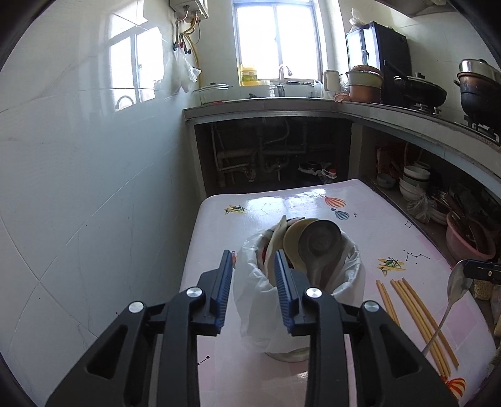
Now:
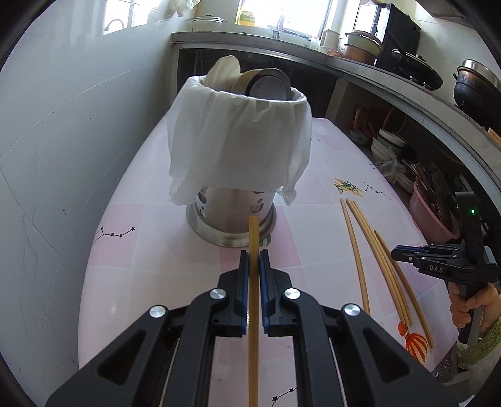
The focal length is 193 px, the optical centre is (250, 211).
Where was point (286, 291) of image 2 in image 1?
on the gripper
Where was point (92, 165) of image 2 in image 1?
[136, 266]
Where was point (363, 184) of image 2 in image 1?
[403, 253]
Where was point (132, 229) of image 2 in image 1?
[207, 357]
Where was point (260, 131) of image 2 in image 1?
hidden
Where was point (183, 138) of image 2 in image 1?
[260, 325]
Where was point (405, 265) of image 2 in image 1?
[446, 323]
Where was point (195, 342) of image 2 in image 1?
on the gripper
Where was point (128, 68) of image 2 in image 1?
[150, 159]
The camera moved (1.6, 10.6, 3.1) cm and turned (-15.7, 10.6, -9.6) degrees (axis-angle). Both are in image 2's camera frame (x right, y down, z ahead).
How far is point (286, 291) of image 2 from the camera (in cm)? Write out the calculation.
In image 1: it moves with the camera, so can't triangulate
Depth by eye ≈ 8.0 cm
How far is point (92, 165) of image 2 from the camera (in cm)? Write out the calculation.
In image 1: (136, 266)
Lens distortion: too large to triangulate
Depth by eye ≈ 41.9 cm
